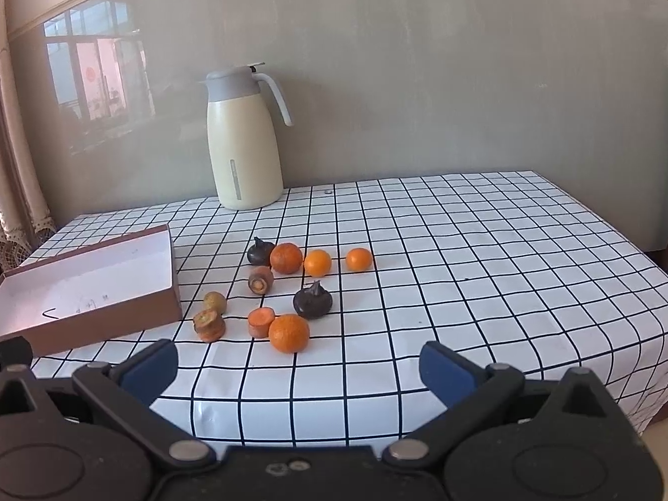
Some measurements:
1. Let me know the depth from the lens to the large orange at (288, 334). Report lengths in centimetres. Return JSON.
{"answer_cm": 35.0}
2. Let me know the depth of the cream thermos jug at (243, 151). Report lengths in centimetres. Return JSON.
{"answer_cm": 66.0}
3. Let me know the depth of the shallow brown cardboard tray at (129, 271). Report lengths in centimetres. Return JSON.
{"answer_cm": 54.6}
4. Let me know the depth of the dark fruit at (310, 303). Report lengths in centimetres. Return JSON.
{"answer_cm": 40.1}
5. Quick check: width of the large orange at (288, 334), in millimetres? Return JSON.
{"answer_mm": 40}
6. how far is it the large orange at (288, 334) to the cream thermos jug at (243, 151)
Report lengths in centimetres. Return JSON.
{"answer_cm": 41.8}
